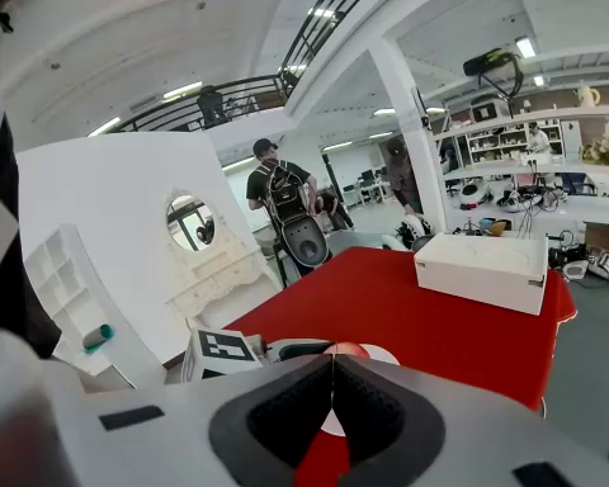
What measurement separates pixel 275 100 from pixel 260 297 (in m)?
4.050

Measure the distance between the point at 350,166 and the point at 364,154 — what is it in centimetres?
72.4

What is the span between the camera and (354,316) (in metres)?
0.395

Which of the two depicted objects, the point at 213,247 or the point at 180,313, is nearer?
the point at 180,313

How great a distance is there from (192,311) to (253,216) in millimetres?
3240

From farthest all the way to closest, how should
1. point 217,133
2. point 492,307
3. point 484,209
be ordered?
point 217,133, point 484,209, point 492,307

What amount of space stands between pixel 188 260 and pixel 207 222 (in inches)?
16.88

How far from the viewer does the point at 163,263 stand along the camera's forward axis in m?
1.738

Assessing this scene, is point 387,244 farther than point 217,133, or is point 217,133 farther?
point 217,133

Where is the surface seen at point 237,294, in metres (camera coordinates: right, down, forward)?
(-0.669, 0.495, 1.847)

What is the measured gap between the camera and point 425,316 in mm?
295

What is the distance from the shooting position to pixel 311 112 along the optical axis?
319.4 centimetres

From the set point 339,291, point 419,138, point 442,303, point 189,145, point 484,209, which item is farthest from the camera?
point 189,145

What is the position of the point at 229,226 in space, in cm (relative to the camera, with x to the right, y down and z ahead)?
(-80.6, -18.9, 204.2)

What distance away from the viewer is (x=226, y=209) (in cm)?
204.0

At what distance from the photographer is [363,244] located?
300.8 centimetres

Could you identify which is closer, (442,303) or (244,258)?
(442,303)

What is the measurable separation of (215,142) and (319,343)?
3821mm

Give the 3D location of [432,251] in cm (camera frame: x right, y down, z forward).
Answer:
(26.5, 1.3, 34.5)

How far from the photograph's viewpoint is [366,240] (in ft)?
10.141

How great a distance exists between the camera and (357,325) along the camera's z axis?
36.5 cm

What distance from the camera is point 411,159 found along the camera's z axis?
6.077ft

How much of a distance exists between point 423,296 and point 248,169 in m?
4.812
